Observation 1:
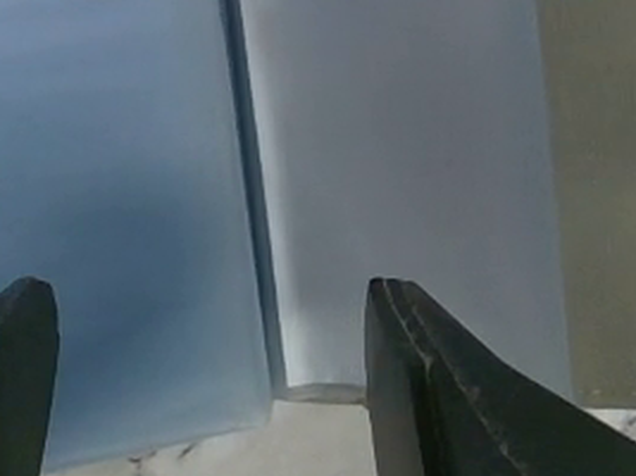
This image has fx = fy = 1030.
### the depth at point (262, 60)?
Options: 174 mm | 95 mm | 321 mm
174 mm

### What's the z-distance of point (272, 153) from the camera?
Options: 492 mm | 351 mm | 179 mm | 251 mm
179 mm

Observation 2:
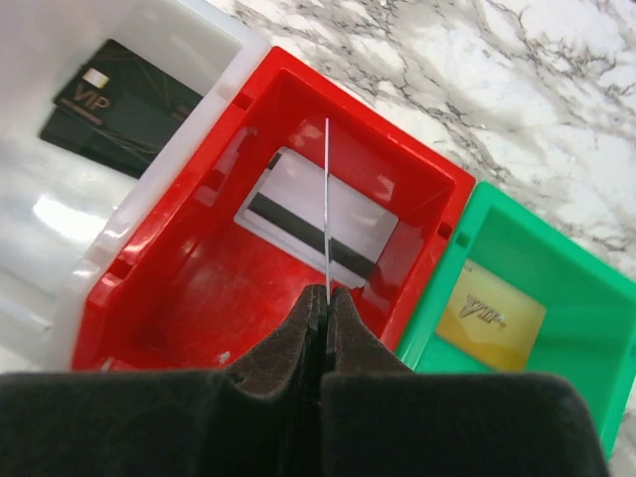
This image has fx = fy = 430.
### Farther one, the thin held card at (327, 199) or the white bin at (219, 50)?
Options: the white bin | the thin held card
the thin held card

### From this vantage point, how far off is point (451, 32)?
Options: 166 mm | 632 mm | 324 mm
324 mm

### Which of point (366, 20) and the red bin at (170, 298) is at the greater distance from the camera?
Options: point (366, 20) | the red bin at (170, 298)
point (366, 20)

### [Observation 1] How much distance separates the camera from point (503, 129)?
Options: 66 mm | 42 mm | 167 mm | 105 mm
167 mm

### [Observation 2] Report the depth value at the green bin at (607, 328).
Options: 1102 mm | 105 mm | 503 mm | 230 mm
230 mm

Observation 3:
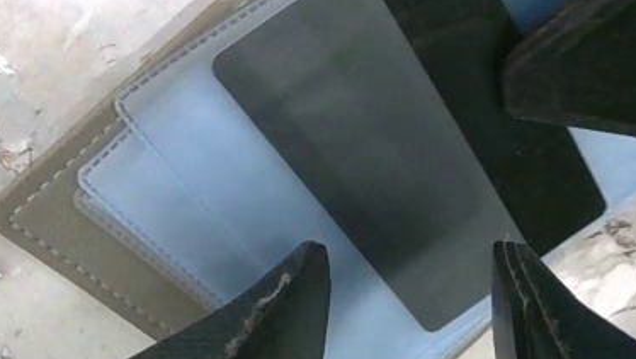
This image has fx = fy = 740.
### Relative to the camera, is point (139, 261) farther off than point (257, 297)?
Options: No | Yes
Yes

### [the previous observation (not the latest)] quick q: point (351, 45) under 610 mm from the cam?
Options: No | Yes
Yes

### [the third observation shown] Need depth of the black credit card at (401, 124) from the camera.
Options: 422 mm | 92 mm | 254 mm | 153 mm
153 mm

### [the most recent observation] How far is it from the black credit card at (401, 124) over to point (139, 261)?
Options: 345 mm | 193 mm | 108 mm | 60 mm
60 mm

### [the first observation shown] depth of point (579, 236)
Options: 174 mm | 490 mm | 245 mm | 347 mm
174 mm

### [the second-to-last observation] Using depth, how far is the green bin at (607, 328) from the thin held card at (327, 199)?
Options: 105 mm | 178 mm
178 mm

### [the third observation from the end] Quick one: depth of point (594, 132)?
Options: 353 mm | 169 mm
169 mm

